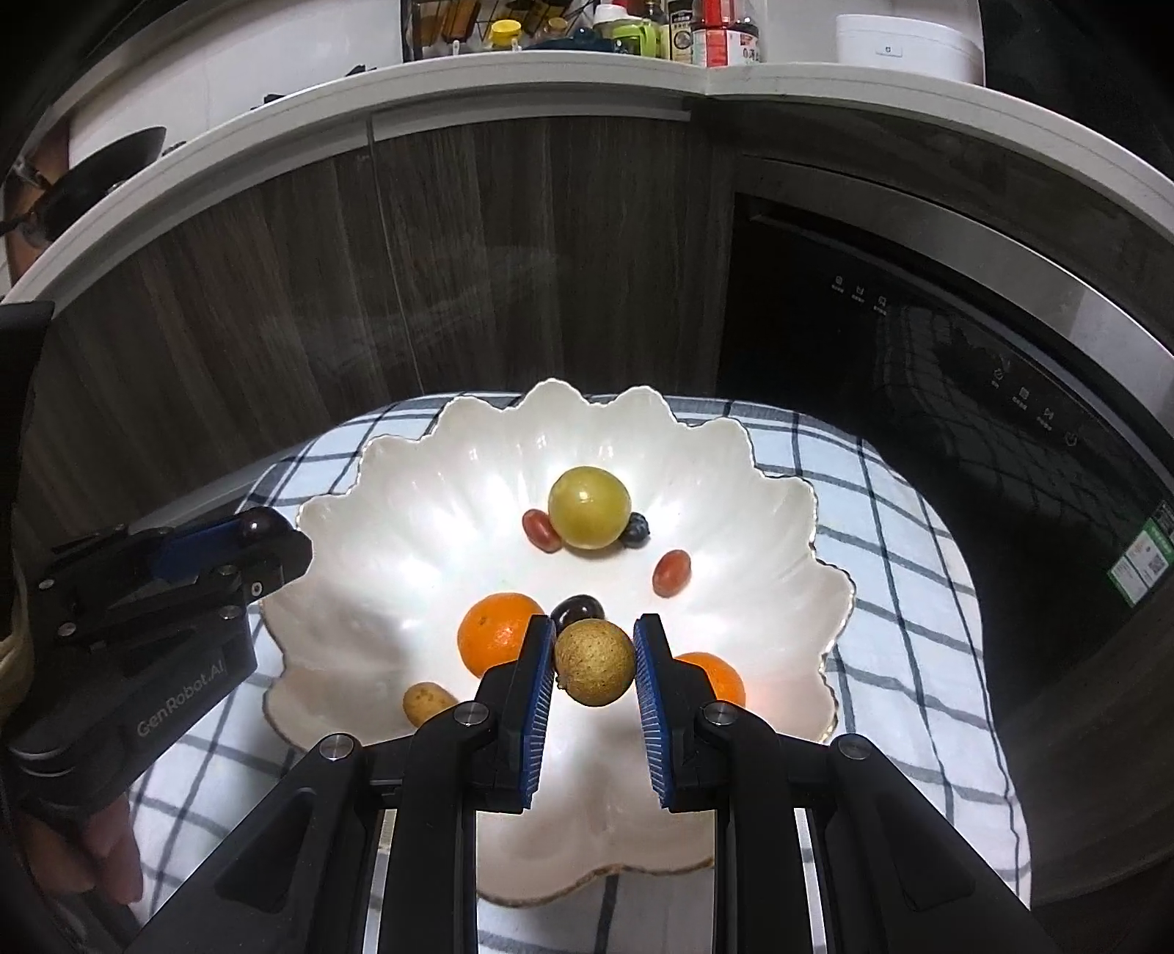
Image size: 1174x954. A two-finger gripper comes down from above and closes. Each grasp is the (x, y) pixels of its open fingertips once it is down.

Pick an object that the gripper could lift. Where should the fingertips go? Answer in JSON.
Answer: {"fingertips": [[639, 564], [703, 591]]}

